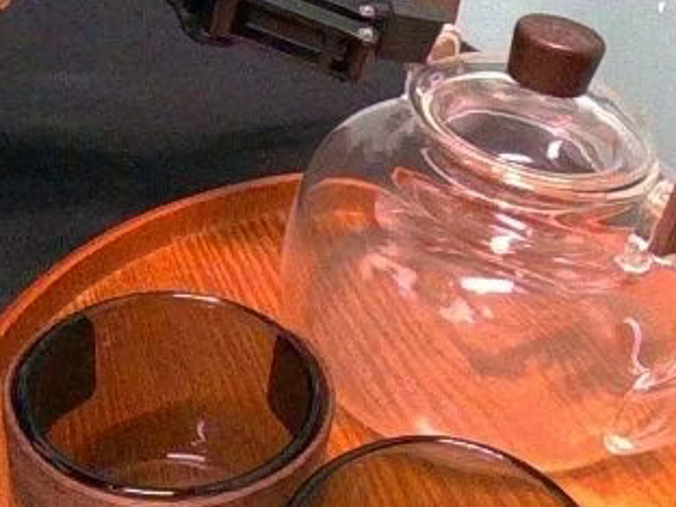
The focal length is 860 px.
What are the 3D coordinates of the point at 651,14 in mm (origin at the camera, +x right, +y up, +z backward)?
(184, 141, -500)

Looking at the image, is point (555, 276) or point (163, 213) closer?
point (555, 276)

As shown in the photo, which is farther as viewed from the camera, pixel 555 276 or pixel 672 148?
pixel 672 148

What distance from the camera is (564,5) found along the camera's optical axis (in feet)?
1.819

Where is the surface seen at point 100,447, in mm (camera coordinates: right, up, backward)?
(-59, -49, -214)

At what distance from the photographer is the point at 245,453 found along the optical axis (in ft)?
0.743

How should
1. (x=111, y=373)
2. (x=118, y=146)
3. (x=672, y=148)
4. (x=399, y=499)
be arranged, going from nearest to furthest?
(x=399, y=499) → (x=111, y=373) → (x=118, y=146) → (x=672, y=148)

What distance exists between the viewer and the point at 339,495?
0.180m

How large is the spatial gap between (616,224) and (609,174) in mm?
14

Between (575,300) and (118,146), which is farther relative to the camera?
(118,146)

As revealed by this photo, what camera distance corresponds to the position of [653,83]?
50.6 centimetres

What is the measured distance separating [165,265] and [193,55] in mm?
214

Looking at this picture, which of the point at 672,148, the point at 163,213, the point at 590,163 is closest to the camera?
the point at 590,163

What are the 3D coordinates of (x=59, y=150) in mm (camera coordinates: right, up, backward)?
(-123, 45, -393)

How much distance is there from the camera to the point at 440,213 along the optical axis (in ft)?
0.784

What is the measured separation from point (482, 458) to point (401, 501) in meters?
0.021

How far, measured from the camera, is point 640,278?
0.754 feet

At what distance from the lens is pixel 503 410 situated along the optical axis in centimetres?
24.1

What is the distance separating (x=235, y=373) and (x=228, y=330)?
12 millimetres

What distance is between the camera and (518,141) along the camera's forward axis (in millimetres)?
240

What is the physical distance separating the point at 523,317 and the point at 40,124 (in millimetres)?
270

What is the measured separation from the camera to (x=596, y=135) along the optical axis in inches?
9.47

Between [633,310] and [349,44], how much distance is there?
0.115 m
